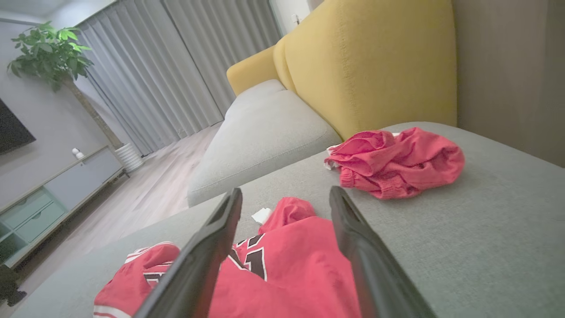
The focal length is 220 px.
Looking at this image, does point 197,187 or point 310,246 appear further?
point 197,187

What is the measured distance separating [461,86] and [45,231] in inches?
112.95

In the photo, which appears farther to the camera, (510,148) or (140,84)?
(140,84)

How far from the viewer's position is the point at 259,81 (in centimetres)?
273.8

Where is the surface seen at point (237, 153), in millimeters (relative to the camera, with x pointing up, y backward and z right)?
(78, -764, -159)

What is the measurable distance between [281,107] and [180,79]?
3141 millimetres

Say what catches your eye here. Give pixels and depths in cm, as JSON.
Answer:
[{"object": "yellow backrest", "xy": [366, 66], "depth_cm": 51.9}]

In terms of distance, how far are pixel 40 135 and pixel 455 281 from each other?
359.6cm

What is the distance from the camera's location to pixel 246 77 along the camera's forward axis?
107.25 inches

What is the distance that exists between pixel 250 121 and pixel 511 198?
3.226 feet

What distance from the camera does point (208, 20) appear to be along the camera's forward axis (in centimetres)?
316.3

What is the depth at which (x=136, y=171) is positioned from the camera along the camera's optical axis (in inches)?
123.23

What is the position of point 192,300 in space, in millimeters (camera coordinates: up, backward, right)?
(-35, -61, -26)

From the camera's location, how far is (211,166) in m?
0.769

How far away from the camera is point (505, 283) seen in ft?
0.563

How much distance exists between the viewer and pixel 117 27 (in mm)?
3057

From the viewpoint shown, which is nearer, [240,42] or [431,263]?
[431,263]

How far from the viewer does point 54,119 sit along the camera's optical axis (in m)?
2.510
